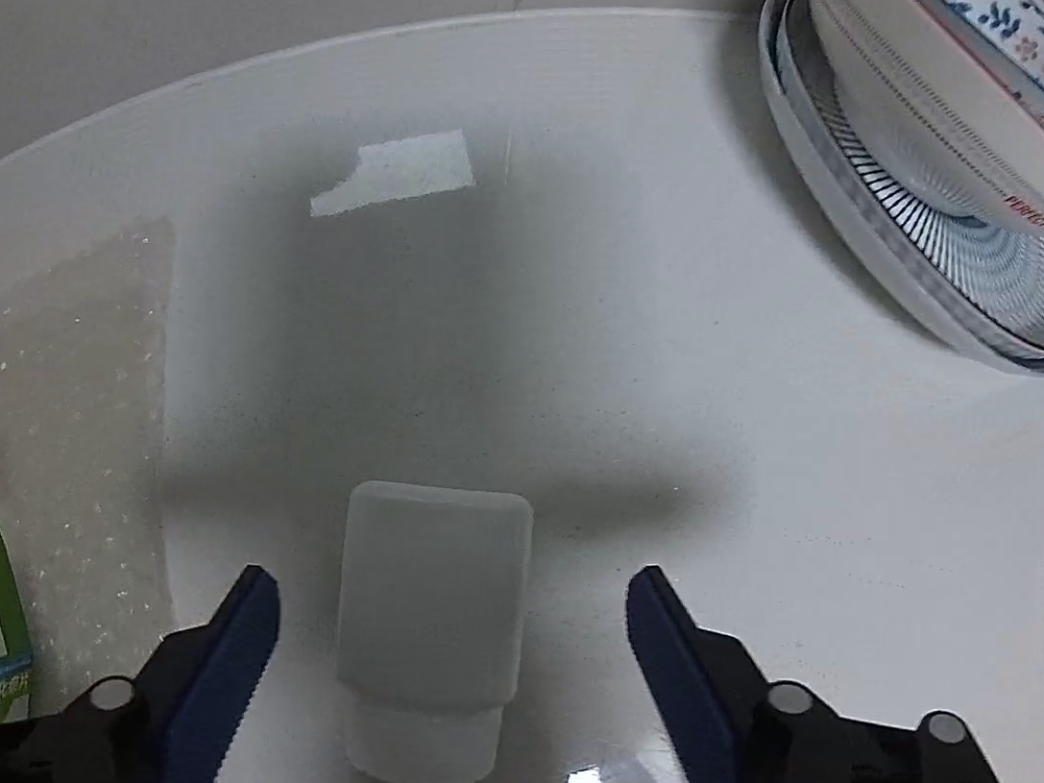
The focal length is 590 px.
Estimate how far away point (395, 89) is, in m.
0.189
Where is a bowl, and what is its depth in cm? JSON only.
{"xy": [932, 146], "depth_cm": 11.8}
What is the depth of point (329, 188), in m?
0.181
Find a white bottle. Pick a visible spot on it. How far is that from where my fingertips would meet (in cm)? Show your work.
Where the fingertips would meet: pixel (462, 590), depth: about 12.9 cm
White bottle: pixel (435, 563), depth: about 11.8 cm
Ahead = object depth - fingertip depth = 11.8 - 12.9 = -1.1 cm
Right of the fingertips: about -0.6 cm
Down from the fingertips: about -0.9 cm
Total distance = sqrt(ahead^2 + right^2 + down^2) = sqrt((-1.1)^2 + (-0.6)^2 + (-0.9)^2) = 1.5 cm
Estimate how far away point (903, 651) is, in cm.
14.7
